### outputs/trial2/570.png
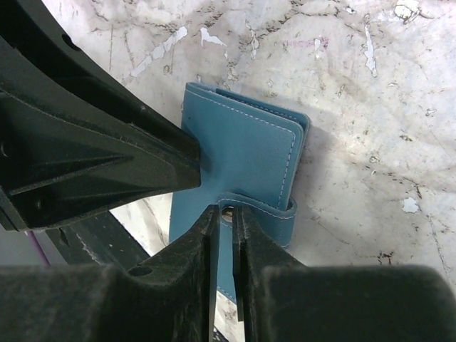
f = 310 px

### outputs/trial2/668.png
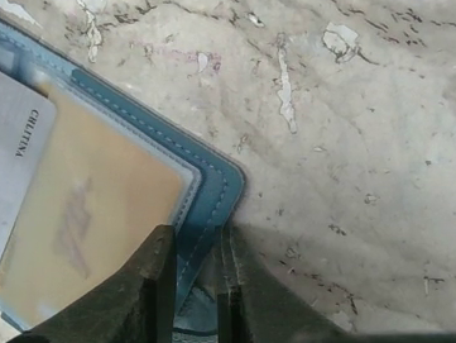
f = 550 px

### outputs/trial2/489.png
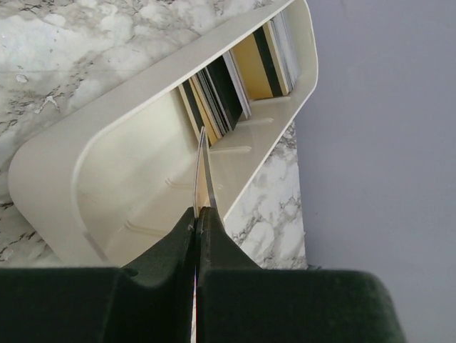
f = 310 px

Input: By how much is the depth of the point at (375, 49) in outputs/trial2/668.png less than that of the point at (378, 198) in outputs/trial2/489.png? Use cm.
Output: 41.8 cm
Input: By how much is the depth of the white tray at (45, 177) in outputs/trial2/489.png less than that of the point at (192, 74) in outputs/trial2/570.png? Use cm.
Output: 4.3 cm
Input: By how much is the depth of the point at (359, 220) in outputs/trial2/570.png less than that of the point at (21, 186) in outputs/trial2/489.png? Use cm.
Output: 2.2 cm
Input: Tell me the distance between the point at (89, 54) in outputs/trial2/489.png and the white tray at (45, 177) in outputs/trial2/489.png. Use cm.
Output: 11.3 cm
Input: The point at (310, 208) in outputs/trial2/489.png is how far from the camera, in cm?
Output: 61.4 cm
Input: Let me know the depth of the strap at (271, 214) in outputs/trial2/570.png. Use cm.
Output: 14.1 cm
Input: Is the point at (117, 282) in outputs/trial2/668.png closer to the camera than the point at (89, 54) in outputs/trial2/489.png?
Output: Yes
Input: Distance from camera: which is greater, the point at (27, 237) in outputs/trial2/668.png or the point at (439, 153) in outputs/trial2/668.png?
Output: The point at (27, 237) in outputs/trial2/668.png
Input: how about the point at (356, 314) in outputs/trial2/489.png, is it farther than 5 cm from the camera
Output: No
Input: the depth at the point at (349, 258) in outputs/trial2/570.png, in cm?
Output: 14.1 cm
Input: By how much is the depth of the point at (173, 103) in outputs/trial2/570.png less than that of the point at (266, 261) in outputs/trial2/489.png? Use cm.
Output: 25.8 cm
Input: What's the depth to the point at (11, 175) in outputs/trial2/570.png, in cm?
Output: 12.5 cm
